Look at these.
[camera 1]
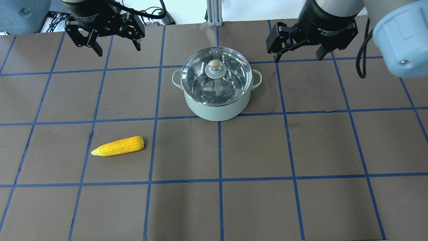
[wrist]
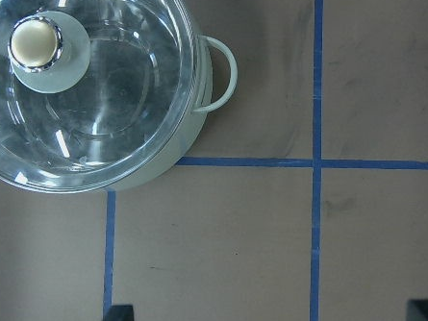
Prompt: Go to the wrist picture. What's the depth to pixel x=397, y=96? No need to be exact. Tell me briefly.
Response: About 0.51 m from the camera.

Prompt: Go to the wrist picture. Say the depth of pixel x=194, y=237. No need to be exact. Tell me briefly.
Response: Roughly 0.53 m from the viewpoint.

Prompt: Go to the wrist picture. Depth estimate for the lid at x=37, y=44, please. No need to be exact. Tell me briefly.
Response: 0.35 m or so.

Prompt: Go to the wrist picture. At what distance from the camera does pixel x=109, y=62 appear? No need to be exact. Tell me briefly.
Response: Depth: 0.47 m.

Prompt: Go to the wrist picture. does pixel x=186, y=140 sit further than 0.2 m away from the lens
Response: Yes

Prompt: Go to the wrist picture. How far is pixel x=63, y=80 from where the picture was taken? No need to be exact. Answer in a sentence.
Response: That's 0.38 m.

